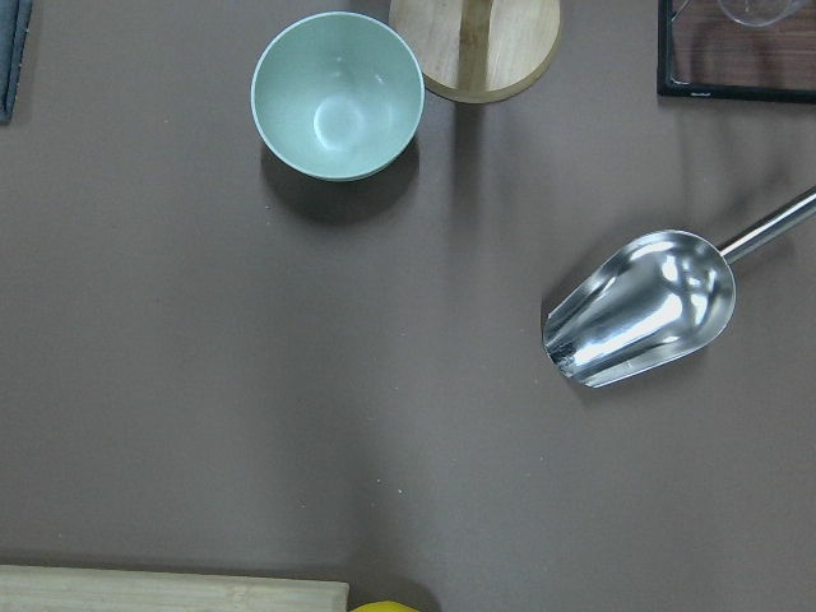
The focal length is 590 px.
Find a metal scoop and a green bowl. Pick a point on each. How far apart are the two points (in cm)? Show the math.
Metal scoop: pixel (644, 307), depth ≈ 46.6 cm
Green bowl: pixel (338, 96), depth ≈ 50.5 cm
Difference across the image ≈ 30.6 cm
Depth difference = 50.5 - 46.6 = 3.9 cm
Distance = √(difference across the image² + depth difference²) = √(30.6² + 3.9²) = 30.8 cm
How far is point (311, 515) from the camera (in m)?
0.479
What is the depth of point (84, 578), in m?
0.461
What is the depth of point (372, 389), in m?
0.489
